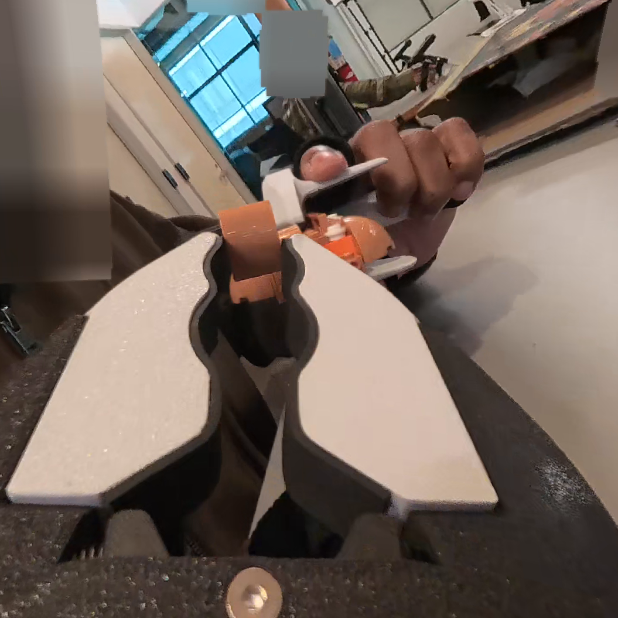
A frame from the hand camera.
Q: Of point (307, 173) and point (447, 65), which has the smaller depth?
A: point (307, 173)
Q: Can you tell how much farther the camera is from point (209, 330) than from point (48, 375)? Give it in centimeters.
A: 2.3 centimetres
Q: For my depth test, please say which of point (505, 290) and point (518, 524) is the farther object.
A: point (505, 290)
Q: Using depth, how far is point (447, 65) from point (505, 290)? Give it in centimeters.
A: 220.2 centimetres
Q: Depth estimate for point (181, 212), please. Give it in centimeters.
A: 344.6 centimetres
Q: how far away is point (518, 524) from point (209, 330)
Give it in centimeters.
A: 6.3 centimetres
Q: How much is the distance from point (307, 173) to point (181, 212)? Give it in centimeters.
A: 345.0 centimetres
